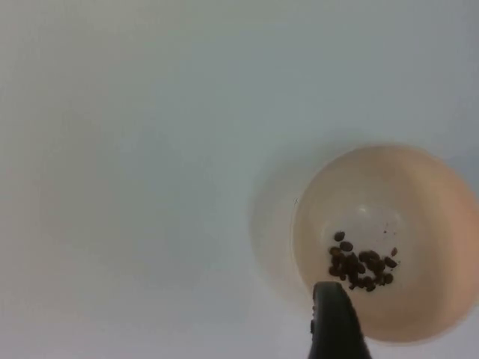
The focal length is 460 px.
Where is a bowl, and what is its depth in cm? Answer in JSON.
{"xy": [393, 197], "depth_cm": 40.3}
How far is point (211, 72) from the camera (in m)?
0.433
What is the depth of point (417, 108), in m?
0.436
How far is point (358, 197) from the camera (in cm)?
40.4
